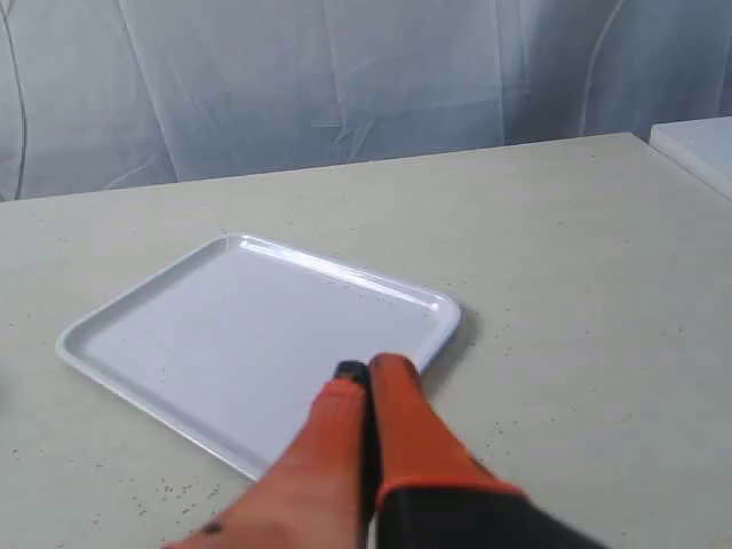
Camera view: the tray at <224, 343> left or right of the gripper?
Pretty sure it's left.
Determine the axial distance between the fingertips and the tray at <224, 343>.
Approximately 10.7 in.
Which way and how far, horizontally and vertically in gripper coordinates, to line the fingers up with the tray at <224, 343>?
It's 4.1 in left and 5.5 in down.
